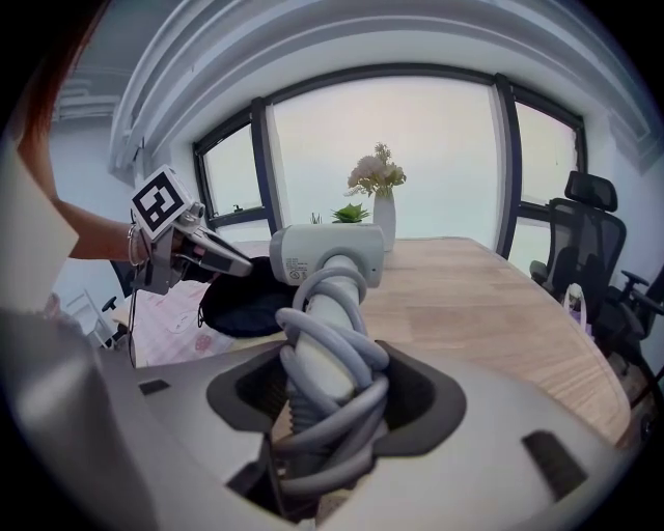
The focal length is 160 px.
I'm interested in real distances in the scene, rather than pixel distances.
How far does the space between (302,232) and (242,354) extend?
0.328 ft

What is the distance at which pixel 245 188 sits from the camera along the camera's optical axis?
120.2 centimetres

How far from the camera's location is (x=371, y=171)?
0.38 m

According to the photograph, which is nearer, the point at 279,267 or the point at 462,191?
the point at 279,267

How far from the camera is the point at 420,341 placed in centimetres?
19.1

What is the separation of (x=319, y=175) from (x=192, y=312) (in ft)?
3.51

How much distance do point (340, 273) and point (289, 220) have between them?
125.5cm

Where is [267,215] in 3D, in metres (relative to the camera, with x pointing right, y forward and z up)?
(-0.541, 1.156, 0.397)

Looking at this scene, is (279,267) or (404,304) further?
(404,304)

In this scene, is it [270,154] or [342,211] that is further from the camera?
[270,154]

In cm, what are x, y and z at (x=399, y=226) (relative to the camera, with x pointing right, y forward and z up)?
(43.9, 100.9, 26.3)

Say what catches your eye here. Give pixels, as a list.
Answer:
- wide window (415,156)

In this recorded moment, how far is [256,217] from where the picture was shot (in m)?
1.24

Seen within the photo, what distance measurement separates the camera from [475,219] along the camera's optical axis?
819 mm

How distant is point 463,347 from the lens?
0.16m

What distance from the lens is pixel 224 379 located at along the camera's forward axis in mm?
44

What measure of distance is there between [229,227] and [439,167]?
184.7cm

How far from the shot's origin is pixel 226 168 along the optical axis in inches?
45.71
